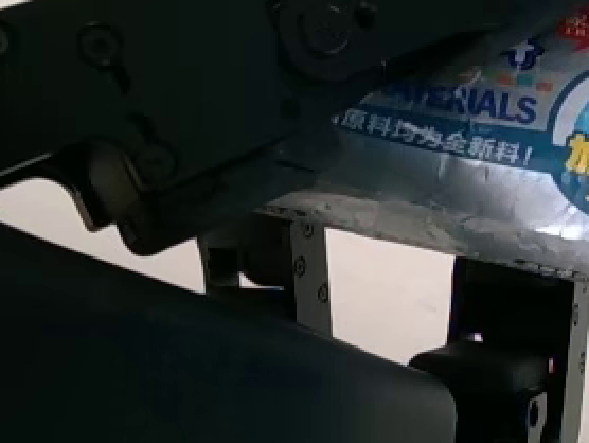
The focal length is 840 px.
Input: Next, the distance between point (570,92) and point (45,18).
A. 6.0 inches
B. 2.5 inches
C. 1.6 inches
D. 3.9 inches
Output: B
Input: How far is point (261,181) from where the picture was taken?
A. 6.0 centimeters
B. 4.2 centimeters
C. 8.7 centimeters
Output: C
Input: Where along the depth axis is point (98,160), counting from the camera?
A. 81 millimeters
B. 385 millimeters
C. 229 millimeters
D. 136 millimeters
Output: A
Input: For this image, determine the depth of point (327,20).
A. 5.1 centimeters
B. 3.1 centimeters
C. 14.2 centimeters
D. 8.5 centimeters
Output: D
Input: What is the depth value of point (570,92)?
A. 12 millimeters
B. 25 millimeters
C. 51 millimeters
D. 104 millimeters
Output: D
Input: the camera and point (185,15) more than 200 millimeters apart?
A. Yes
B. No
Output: B
